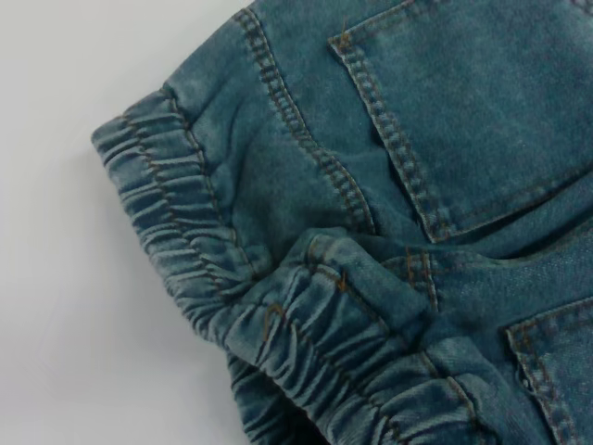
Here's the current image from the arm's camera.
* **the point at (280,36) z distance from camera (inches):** 11
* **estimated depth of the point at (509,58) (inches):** 11
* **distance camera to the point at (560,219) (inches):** 10
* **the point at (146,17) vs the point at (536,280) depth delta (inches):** 2
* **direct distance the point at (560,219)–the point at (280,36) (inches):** 6
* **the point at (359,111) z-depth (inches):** 11
